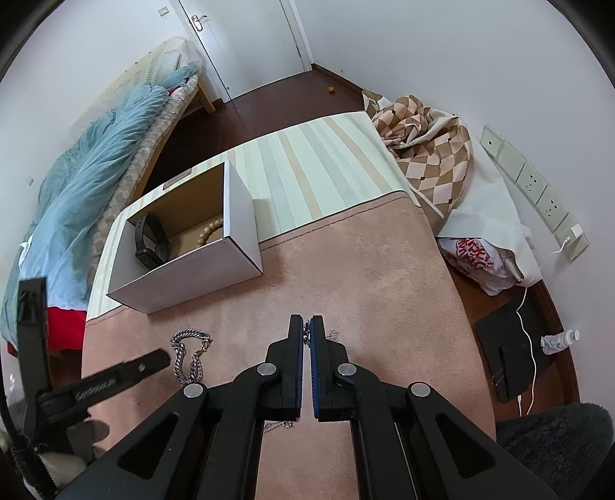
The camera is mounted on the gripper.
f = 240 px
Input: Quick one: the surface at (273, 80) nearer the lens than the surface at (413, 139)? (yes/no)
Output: No.
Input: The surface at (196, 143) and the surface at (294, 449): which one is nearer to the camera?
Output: surface at (294, 449)
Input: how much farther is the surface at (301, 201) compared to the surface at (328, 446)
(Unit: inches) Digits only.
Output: 5.1
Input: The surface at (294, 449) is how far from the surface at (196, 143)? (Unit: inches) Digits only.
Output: 76.2
